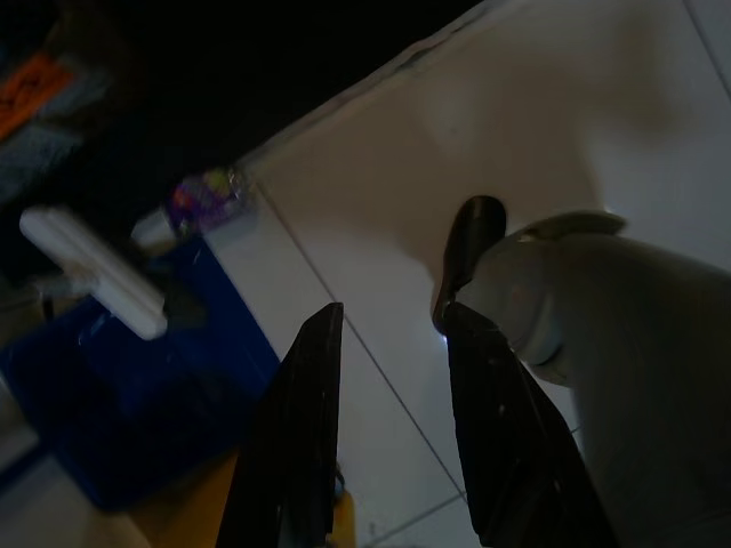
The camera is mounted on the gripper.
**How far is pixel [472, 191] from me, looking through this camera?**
61.0 centimetres.

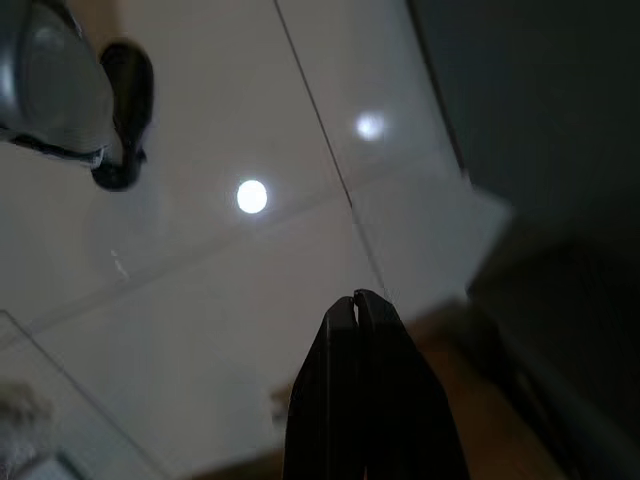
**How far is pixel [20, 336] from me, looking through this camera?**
66.0 centimetres.

